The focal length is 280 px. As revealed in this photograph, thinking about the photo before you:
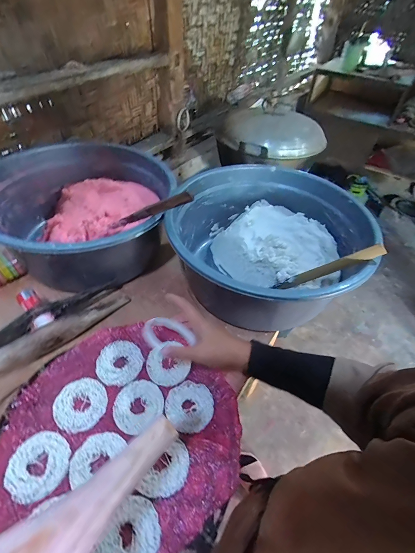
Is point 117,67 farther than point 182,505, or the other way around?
point 117,67

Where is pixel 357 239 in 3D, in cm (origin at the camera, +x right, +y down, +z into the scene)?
(31.5, -7.9, 59.2)

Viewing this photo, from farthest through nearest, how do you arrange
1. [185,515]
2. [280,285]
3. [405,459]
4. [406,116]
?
[406,116], [280,285], [185,515], [405,459]

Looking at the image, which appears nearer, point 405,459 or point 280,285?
point 405,459

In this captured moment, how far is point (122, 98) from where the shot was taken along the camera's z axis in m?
1.079

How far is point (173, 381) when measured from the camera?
1.629 feet

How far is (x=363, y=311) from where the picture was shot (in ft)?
5.767

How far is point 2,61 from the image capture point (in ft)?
2.512

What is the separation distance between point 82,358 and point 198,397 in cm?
21.8

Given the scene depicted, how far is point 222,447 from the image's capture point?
0.426m

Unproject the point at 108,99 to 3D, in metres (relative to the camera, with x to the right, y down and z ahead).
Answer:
(-0.364, -0.650, 1.030)

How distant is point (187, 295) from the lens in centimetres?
64.4

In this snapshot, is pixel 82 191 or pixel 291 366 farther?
pixel 82 191

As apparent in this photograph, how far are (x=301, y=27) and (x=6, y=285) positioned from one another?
260.7 centimetres

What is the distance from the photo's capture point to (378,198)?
8.058ft

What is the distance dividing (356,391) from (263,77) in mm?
2222

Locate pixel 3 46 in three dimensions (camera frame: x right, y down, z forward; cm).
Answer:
(-54.4, -61.5, 74.9)

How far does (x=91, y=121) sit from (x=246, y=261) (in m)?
0.842

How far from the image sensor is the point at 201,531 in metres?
0.361

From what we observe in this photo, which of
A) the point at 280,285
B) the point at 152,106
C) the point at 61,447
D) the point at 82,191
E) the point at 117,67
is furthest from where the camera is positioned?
the point at 152,106

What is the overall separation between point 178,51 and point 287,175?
2.597ft

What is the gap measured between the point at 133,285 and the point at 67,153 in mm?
407

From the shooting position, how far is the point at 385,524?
0.653 feet
